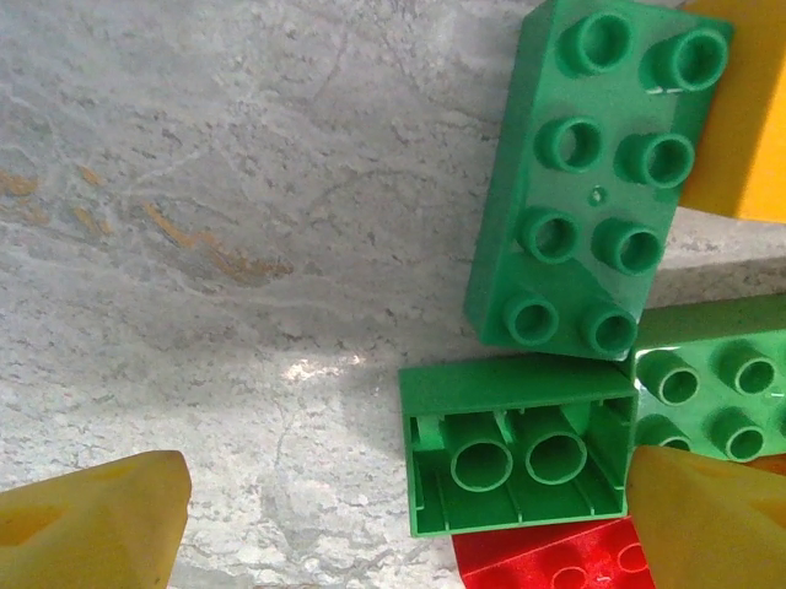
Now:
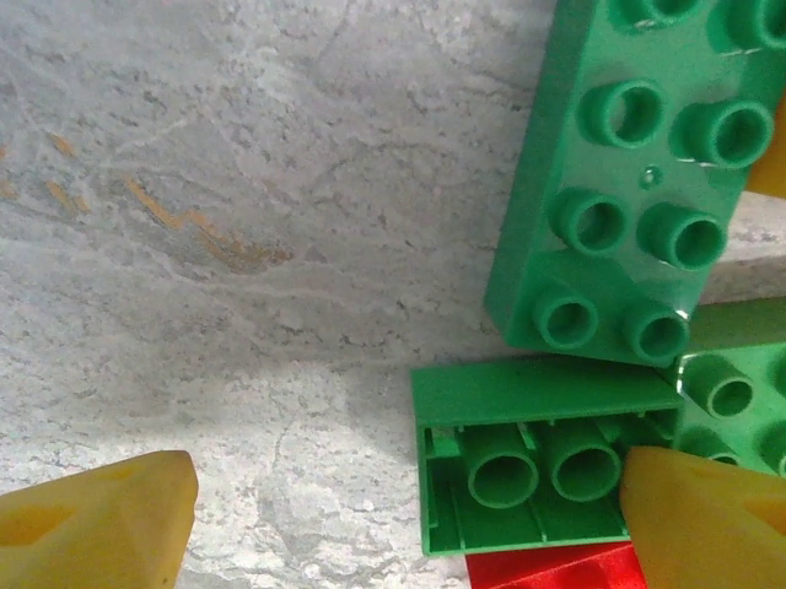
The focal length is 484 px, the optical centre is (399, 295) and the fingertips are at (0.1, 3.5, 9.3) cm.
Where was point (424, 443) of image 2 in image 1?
[410, 431]
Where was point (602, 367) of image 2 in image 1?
[565, 363]
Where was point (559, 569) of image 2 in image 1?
[537, 551]
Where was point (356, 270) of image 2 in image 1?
[349, 282]
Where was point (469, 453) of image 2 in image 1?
[451, 442]
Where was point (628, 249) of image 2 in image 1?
[582, 258]
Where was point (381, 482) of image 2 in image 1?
[374, 478]
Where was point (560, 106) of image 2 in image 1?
[520, 137]
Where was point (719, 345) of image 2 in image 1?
[668, 341]
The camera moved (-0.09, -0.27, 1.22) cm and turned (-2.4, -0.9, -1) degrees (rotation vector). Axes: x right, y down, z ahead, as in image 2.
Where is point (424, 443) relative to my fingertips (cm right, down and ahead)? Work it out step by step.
Same point in image 1: (410, 431)
Lens distortion: small
Corrected for the turn = (410, 431) rotated by (2.4, 0.9, 1) degrees = (415, 410)
Parallax in y = 410 - 443 = -33 px
Pixels from centre = 410 - 295 = 115 px
Depth = (focal length * move down - pixels from centre * move ahead) / parallax = (484 * (-0.27) - 115 * 1.22) / (-33) = (-130.68 - 140.3) / (-33) = -270.98 / (-33) = 8.2 cm
Right of the camera = (x - centre x) * depth / focal length = (424 - 399) * 8.2 / 484 = 0.4 cm
Down from the camera = (y - centre y) * depth / focal length = (443 - 295) * 8.2 / 484 = 2.5 cm
Offset = (right, down, depth) - fingertips = (0.4, 2.5, 8.2) - (0.1, 3.5, 9.3) = (0.3, -1.0, -1.1) cm
Would the fingertips close on that exact spot? maybe
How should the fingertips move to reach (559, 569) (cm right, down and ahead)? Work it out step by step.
Same point in image 1: (537, 551)
Lens distortion: small
Corrected for the turn = (537, 551) rotated by (2.4, 0.9, 1) degrees = (538, 529)
Parallax in y = 529 - 569 = -40 px
Pixels from centre = 529 - 295 = 234 px
Depth = (focal length * move down - pixels from centre * move ahead) / parallax = (484 * (-0.27) - 234 * 1.22) / (-40) = (-130.68 - 285.48) / (-40) = -416.16 / (-40) = 10.4 cm
Right of the camera = (x - centre x) * depth / focal length = (559 - 399) * 10.4 / 484 = 3.4 cm
Down from the camera = (y - centre y) * depth / focal length = (569 - 295) * 10.4 / 484 = 5.9 cm
Offset = (right, down, depth) - fingertips = (3.4, 5.9, 10.4) - (0.1, 3.5, 9.3) = (3.3, 2.4, 1.1) cm
Would the fingertips close on that exact spot? no
